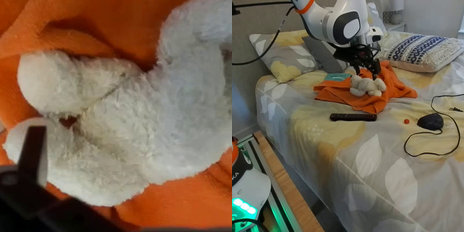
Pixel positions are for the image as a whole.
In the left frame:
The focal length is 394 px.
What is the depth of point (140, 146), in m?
0.238
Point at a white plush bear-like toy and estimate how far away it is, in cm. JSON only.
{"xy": [190, 105], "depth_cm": 21.4}
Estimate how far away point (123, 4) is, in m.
0.256
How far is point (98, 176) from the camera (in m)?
0.241
